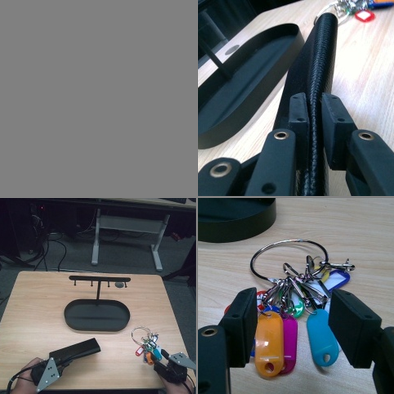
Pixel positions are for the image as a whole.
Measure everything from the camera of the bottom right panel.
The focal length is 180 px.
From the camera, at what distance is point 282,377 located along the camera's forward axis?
128mm

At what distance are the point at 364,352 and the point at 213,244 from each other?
0.750 ft

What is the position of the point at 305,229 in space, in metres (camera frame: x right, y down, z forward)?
(0.013, -0.099, 0.266)

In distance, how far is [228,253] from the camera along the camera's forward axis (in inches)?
8.62

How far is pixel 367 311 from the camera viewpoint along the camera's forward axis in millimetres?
80

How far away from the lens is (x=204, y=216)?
0.930 ft

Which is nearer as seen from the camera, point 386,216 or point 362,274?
point 362,274

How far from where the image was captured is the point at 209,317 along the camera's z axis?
6.13 inches

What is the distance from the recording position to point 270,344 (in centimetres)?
13.0

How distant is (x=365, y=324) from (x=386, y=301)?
4.88 inches

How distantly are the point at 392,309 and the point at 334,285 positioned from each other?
0.188 feet

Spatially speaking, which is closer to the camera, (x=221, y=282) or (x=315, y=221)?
(x=221, y=282)

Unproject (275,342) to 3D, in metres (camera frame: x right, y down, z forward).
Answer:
(-0.016, 0.035, 0.130)

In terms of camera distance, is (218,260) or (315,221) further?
(315,221)

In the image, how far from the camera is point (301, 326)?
0.513 feet

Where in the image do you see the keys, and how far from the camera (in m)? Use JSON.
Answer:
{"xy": [292, 299], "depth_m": 0.164}

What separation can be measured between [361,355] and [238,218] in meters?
0.280

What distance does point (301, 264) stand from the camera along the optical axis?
212 mm
